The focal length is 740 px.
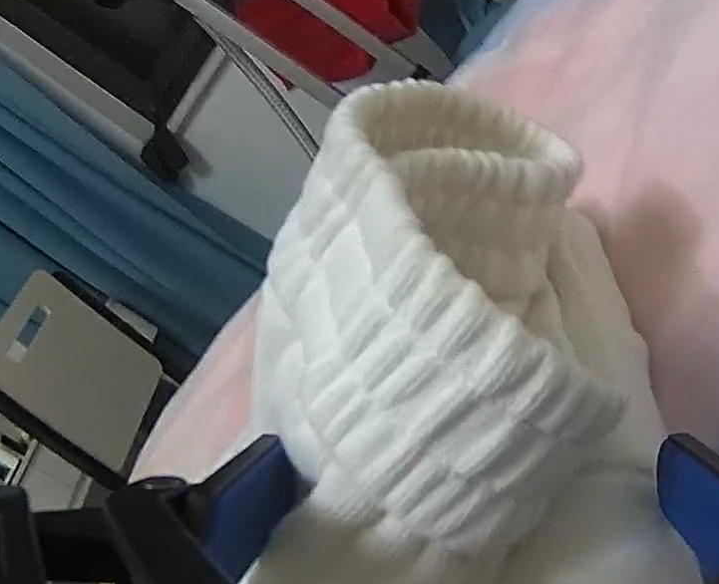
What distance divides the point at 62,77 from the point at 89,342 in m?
0.789

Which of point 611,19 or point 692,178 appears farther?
point 611,19

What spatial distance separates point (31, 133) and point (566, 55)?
1724 millimetres

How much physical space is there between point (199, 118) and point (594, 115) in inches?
64.54

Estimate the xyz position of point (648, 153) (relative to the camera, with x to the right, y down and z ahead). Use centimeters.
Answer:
(10.9, -5.3, 26.7)

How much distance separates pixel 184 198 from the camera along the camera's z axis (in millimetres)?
1906

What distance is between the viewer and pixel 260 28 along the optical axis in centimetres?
128.6

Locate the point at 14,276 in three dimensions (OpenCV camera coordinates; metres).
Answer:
(-1.048, -0.043, 2.092)

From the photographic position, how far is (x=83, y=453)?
1390mm

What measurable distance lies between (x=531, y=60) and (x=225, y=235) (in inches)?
61.59

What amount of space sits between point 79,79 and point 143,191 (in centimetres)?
38.9

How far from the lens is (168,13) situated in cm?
178.8

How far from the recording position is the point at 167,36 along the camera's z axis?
1826 mm

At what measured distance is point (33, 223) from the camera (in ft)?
6.508

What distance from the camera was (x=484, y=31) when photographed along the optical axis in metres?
1.263

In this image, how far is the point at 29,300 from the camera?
1.473 meters

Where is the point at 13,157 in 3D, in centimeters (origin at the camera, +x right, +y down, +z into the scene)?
(-93.5, -34.7, 182.9)

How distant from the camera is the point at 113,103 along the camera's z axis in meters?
1.925

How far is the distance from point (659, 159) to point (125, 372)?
1.469 m
